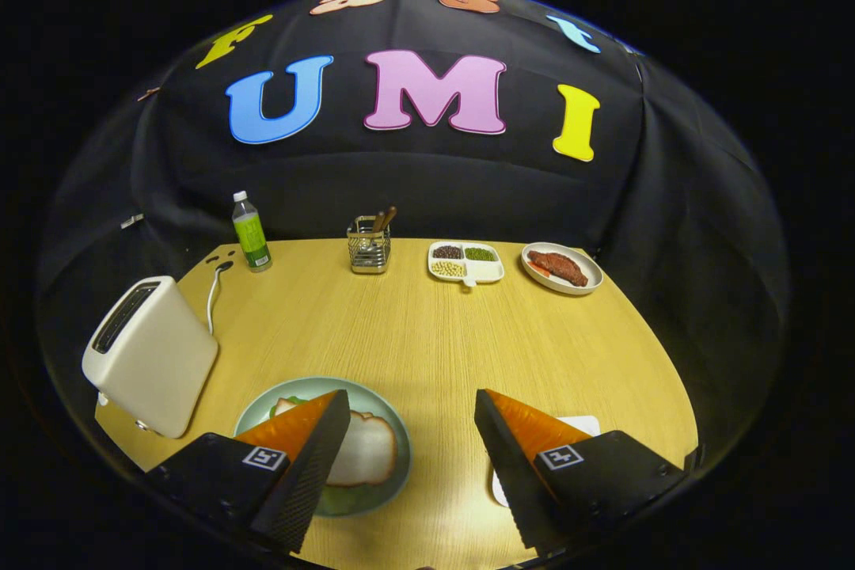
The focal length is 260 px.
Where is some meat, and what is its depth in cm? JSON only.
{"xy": [553, 262], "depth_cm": 51.3}
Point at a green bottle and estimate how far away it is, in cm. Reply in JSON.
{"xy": [243, 216], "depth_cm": 45.0}
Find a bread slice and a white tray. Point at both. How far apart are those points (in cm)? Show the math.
Bread slice: pixel (352, 464), depth: about 18.8 cm
White tray: pixel (486, 271), depth: about 50.9 cm
Gap across the image: about 30.9 cm
Depth gap = 50.9 - 18.8 = 32.1 cm
Distance = sqrt(gap across the image^2 + depth gap^2) = sqrt(30.9^2 + 32.1^2) = 44.6 cm
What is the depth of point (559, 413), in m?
0.258
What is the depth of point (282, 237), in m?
0.700
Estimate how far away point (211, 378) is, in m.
0.283
